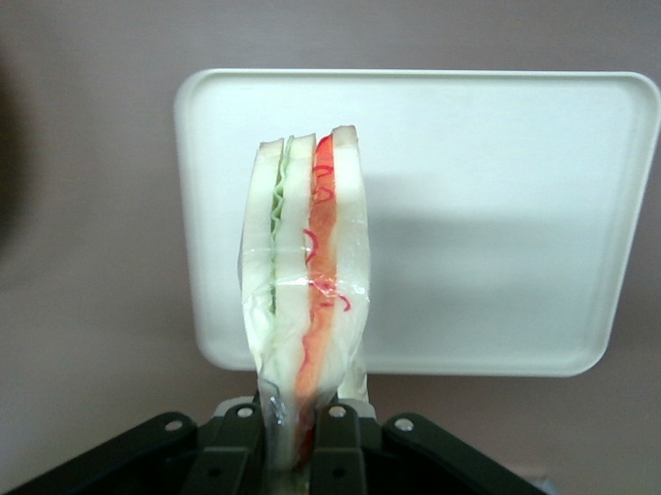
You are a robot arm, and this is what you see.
**Less than 130 millimetres between the lens and pixel (631, 132)?**
no

**Give a pixel on the tray, and its distance along the optical axis in millimetres.**
(495, 206), 339 millimetres

